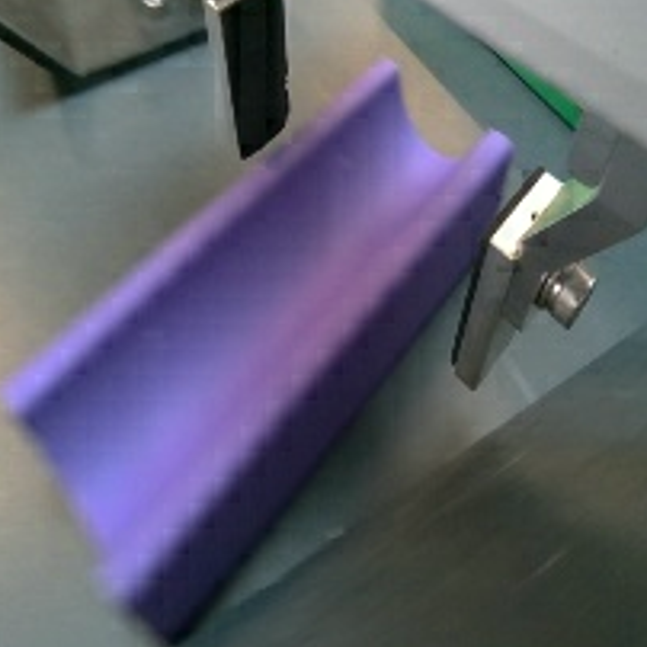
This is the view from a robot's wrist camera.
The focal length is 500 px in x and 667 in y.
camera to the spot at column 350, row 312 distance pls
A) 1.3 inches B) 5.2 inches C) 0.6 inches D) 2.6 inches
B

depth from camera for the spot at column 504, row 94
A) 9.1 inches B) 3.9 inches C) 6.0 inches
A

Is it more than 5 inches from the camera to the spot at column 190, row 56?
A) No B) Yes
B

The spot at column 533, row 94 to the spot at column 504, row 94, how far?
0.5 inches.

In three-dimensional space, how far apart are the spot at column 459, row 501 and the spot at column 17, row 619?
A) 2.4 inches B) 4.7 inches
B

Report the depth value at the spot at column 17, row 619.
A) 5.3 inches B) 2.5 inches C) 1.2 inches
A

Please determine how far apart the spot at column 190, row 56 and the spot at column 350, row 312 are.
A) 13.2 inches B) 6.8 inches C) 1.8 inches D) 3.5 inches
B

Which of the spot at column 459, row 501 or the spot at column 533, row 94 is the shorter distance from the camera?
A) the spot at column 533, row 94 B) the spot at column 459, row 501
B

